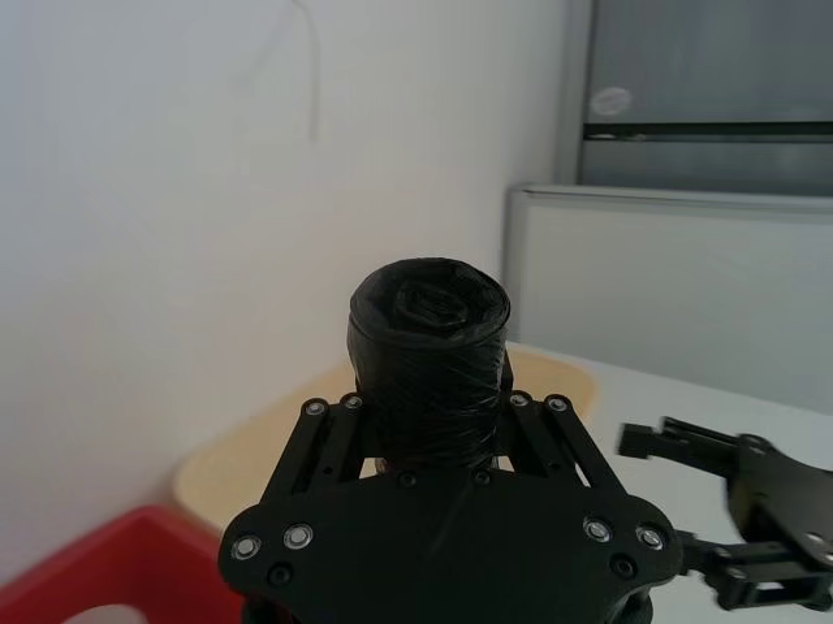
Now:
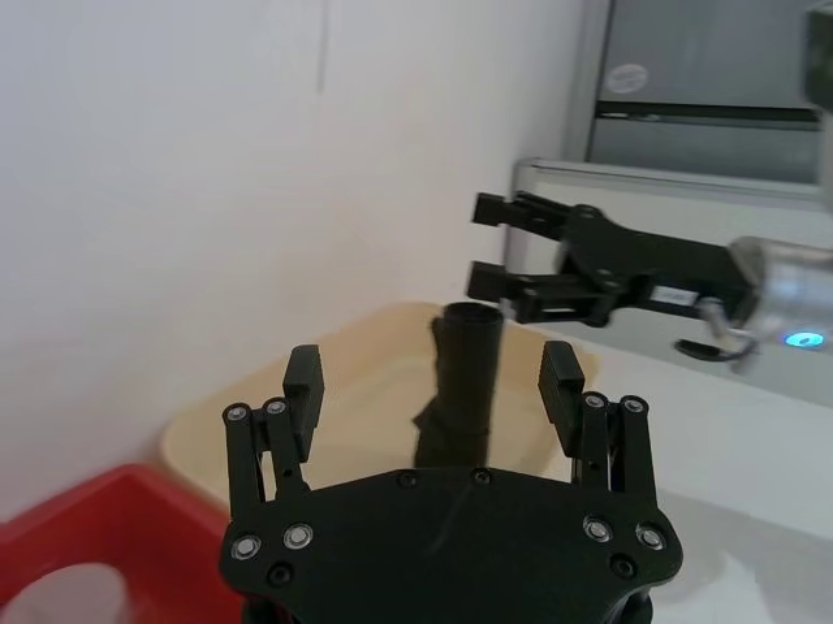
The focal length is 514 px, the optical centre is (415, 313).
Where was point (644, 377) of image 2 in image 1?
[644, 394]
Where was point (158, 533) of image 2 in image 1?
[173, 572]
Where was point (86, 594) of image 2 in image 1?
out of view
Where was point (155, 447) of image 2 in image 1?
[168, 489]
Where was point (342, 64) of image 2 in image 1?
[332, 114]
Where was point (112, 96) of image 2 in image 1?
[119, 166]
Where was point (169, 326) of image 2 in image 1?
[178, 372]
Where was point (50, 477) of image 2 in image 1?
[70, 523]
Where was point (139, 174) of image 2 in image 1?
[146, 234]
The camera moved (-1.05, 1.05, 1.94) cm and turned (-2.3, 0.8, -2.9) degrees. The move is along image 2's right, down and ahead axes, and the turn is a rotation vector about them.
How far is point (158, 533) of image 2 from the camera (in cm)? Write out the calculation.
In image 1: (173, 572)
Lens distortion: small
With the camera's turn undone = (173, 572) rotated by (2.3, -0.8, 2.9) degrees = (157, 536)
Parallax in y = 536 − 533 = 3 px, too small to triangulate
Estimated depth ≈ 31.5 cm
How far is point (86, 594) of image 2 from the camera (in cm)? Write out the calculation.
In image 1: out of view, so can't triangulate
Estimated depth ≈ 23.9 cm
